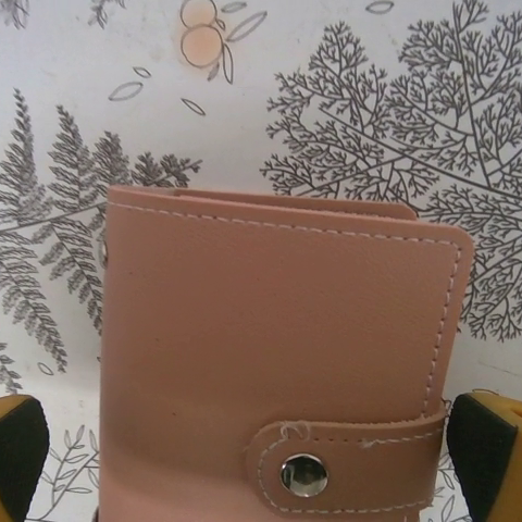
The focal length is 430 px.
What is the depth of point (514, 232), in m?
0.097
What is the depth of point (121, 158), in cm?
11.0
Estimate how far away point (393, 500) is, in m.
0.086
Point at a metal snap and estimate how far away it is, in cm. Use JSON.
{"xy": [303, 475], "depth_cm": 8.4}
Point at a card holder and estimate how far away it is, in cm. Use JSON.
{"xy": [278, 359], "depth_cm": 8.1}
